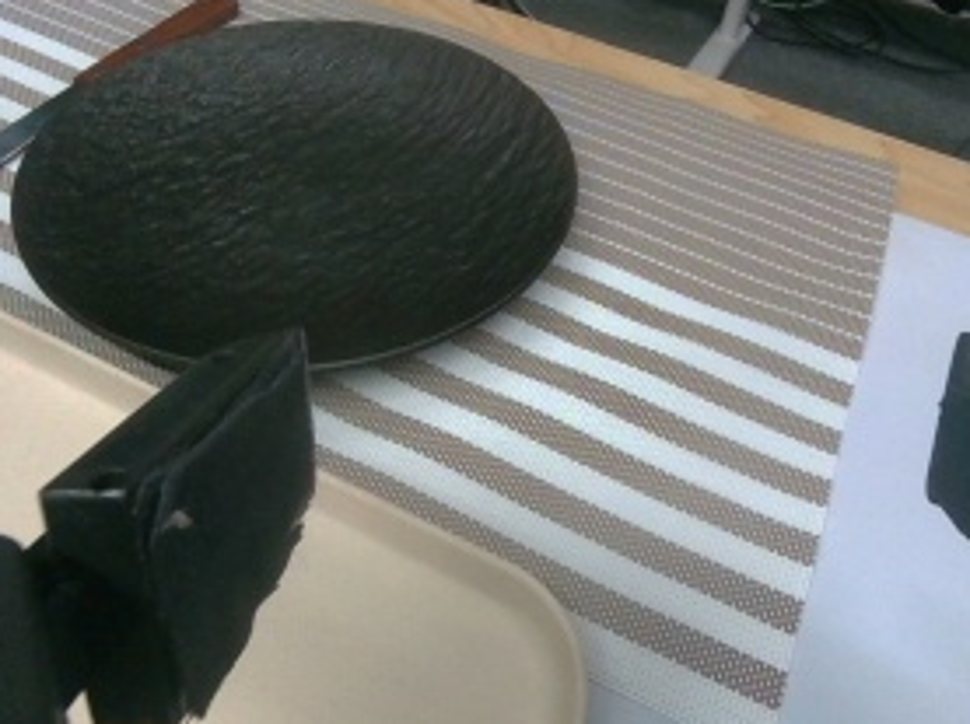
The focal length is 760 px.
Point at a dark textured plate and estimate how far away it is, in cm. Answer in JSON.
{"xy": [292, 176], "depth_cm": 31.0}
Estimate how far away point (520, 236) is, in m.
0.288
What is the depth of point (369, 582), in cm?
21.3
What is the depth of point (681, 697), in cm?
20.4
